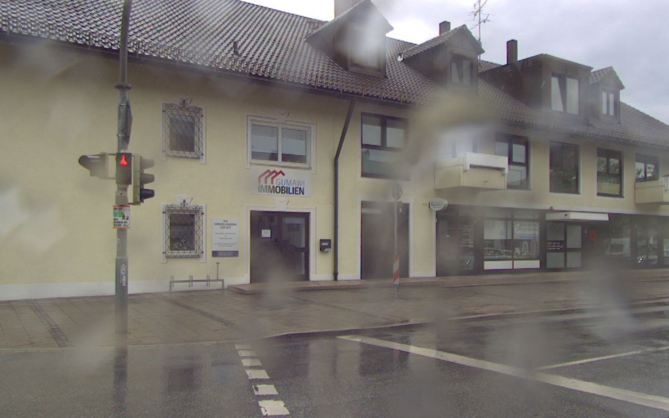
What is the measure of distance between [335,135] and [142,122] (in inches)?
252

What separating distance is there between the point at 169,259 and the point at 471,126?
13165 mm

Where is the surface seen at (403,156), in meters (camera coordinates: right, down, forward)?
(2.46, -1.83, 19.90)

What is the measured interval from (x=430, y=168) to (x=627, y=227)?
13.6 metres

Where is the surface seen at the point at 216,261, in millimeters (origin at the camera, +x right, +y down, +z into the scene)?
(-3481, 1471, 15238)

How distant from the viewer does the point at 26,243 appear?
12.3 meters

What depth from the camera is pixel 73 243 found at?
12919 mm

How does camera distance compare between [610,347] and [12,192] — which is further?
[12,192]

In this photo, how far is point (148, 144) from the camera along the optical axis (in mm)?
14230

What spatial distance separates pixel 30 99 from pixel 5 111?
65cm

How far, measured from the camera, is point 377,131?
757 inches

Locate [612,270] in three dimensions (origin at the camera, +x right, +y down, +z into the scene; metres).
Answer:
(12.17, 2.65, 25.01)

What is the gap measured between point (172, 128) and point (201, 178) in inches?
65.6

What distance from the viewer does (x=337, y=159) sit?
17958 millimetres

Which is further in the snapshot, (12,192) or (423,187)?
(423,187)

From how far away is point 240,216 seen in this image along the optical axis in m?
15.7

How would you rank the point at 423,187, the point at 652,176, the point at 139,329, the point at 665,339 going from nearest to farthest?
the point at 665,339 → the point at 139,329 → the point at 423,187 → the point at 652,176

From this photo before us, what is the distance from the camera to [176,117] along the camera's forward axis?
15.3m

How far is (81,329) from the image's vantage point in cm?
1285

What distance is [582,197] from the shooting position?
26075 millimetres

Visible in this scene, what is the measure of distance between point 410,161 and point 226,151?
7.30 m

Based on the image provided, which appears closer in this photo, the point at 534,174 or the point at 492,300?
the point at 492,300

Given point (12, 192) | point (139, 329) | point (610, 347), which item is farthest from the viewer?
point (139, 329)
